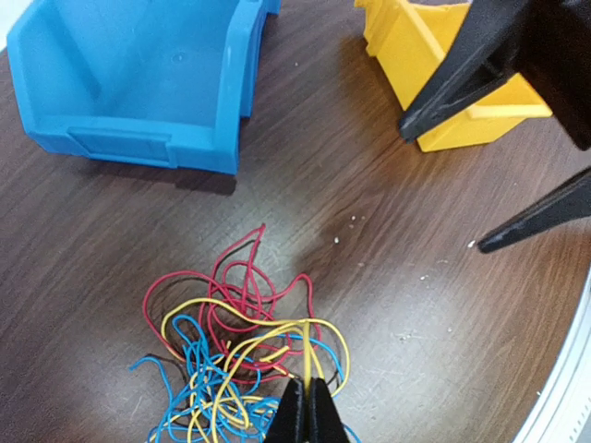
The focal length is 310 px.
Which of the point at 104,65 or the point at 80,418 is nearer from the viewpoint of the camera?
the point at 80,418

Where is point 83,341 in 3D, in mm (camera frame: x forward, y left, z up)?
(173, 155, -78)

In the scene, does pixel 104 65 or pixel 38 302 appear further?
pixel 104 65

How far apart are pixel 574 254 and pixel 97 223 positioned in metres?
0.483

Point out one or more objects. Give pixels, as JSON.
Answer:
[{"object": "yellow cable", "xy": [307, 354]}]

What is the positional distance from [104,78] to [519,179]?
0.414 metres

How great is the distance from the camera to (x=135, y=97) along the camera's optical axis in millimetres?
217

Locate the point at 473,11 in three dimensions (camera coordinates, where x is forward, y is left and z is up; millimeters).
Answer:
(78, -59, 76)

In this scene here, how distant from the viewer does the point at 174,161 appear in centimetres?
17.9

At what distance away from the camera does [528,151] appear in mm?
290

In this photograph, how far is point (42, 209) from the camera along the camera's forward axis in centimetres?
18.5

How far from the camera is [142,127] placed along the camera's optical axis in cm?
15.8

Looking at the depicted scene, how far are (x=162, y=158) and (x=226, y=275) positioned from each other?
88mm

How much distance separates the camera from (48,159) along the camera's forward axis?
0.193 m

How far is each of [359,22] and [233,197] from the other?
240mm

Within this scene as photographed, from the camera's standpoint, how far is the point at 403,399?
20.5 cm

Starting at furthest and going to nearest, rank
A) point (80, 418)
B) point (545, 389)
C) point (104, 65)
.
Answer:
point (545, 389) > point (104, 65) > point (80, 418)

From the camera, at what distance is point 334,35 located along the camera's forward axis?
10.65 inches
